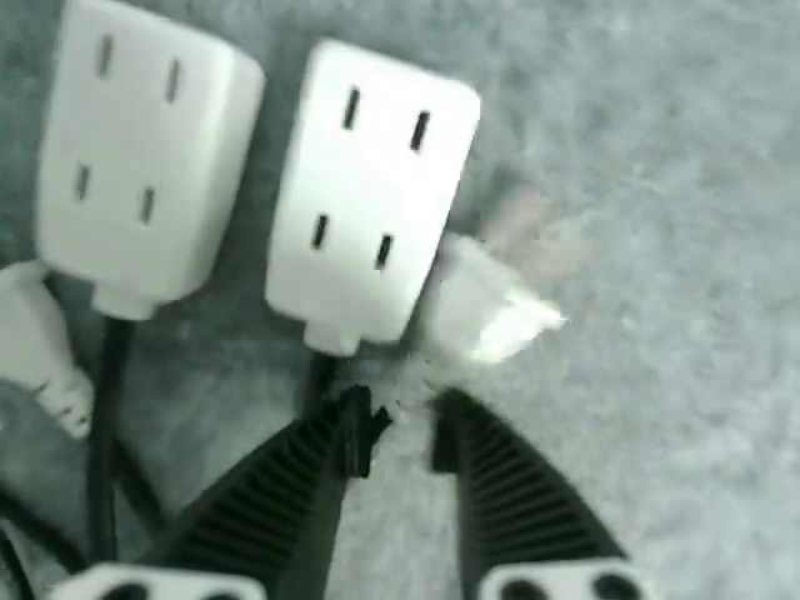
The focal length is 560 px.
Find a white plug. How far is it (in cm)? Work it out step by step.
Pixel: (384, 128)
Edges: (311, 346), (403, 62)
Size in pixels = √((403 - 311)² + (346 - 62)²) = 299 px
Physical size ≈ 5.8 cm
Distance = focal length × physical size / size in pixels = 560 × 5.8 / 299 = 10.9 cm
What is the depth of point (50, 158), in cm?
10.4
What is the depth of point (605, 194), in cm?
11.8
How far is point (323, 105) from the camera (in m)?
0.100
